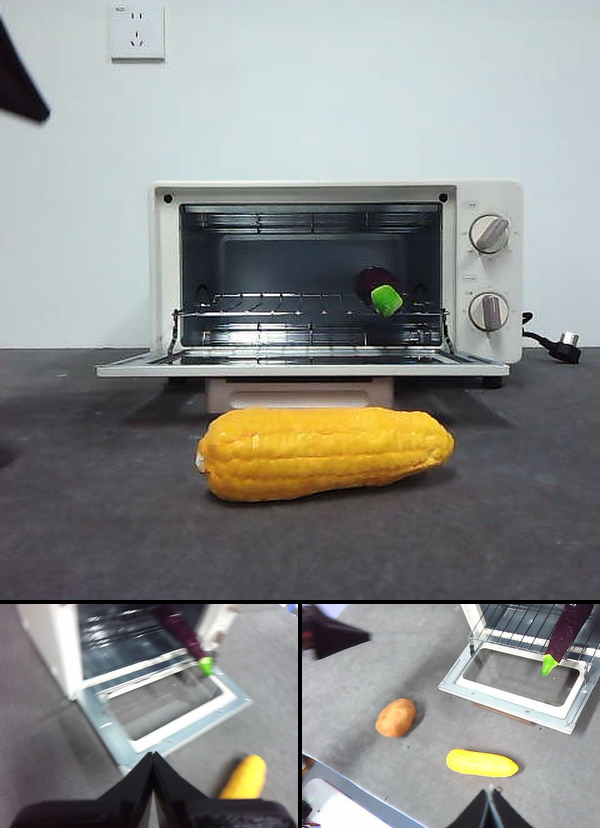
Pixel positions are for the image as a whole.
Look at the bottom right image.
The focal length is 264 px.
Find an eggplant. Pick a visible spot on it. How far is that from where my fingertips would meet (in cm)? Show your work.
Where the fingertips would meet: at (489, 795), depth ≈ 13.4 cm
Eggplant: at (567, 630), depth ≈ 43.9 cm
Forward = object depth - fingertip depth = 43.9 - 13.4 = 30.5 cm
Right of the fingertips ≈ 12.8 cm
Down from the fingertips ≈ -21.3 cm
Straight-line distance = sqrt(forward^2 + right^2 + down^2) = sqrt(30.5^2 + 12.8^2 + (-21.3)^2) = 39.3 cm
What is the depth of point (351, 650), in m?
0.759
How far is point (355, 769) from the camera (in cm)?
57.9
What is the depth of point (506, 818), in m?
0.099
